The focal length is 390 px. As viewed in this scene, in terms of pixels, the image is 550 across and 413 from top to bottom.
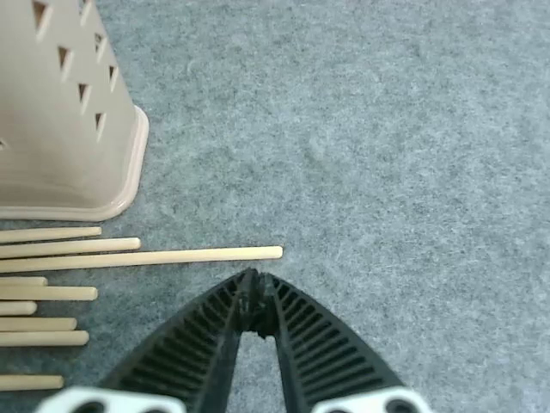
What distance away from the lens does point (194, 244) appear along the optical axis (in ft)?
0.597

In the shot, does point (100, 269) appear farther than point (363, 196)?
No

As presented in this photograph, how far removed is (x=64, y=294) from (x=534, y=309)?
0.208 metres

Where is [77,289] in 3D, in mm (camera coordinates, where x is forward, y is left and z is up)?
(167, 89, -35)

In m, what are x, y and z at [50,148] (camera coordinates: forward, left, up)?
(0.140, 0.085, 0.021)

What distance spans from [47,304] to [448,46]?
274mm

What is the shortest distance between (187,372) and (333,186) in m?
0.135

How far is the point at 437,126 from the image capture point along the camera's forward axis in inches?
8.86

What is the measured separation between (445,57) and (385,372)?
23.1 centimetres

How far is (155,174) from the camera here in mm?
199

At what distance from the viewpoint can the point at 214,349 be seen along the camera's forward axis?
92mm

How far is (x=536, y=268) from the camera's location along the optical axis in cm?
18.6

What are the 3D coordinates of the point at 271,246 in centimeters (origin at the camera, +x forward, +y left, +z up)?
(18.0, 0.6, -1.8)

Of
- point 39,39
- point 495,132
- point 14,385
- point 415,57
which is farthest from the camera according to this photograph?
point 415,57

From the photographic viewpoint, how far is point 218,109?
0.222m

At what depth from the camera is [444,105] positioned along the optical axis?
0.766 feet

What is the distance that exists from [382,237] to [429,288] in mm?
31

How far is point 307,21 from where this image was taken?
26.5cm

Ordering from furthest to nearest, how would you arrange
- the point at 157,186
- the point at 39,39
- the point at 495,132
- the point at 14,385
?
the point at 495,132 > the point at 157,186 > the point at 14,385 > the point at 39,39

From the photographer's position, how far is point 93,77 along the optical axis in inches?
5.91

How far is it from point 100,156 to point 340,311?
0.122m

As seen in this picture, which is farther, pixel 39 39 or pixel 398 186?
pixel 398 186

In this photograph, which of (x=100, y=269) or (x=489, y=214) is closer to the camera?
(x=100, y=269)
